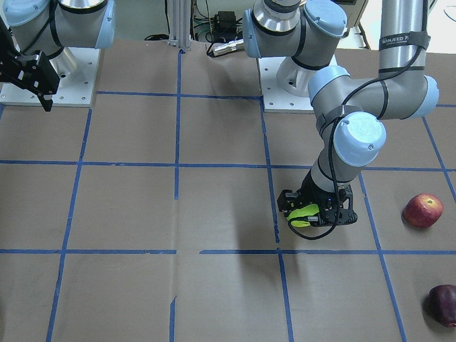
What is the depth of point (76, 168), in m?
0.952
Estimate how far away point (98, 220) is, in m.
0.887
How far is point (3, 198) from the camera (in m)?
0.901
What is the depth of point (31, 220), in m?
0.875
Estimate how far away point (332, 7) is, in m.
0.943
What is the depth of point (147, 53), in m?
1.168
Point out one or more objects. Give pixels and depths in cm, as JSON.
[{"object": "dark purple apple", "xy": [449, 304], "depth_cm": 75.7}, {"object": "red apple", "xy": [421, 210], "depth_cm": 87.0}]
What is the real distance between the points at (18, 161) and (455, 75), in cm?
132.8
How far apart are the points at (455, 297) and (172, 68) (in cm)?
93.5
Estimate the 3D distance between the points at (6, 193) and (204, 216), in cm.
48.3
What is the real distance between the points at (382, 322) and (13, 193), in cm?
89.4
